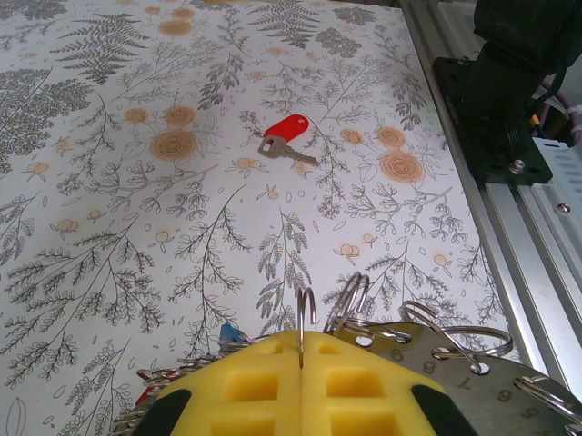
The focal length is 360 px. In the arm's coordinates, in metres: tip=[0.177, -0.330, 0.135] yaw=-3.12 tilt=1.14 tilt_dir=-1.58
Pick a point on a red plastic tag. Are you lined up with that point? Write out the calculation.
Red plastic tag: pixel (287, 129)
Going straight down, the gripper lands at: (285, 427)
Gap right in the picture ≈ -0.002 m
Gap up in the picture ≈ 0.242 m
Picture right, in the arm's axes = (cos(yaw), sin(yaw)) = (cos(-3.12), sin(-3.12)) = (-1.000, -0.022)
Picture up, in the arm's axes = (-sin(yaw), cos(yaw)) = (0.022, -1.000)
Move = gap right · picture right + gap up · picture up = -0.002 · (-1.000, -0.022) + 0.242 · (0.022, -1.000) = (0.007, -0.242) m
Goal = tip + move = (0.177, -0.330) + (0.007, -0.242) = (0.184, -0.572) m
Distance to move = √(0.007² + (-0.242)²) = 0.242 m
Lined up (within 0.02 m)? 0.242 ≥ 0.02, so no
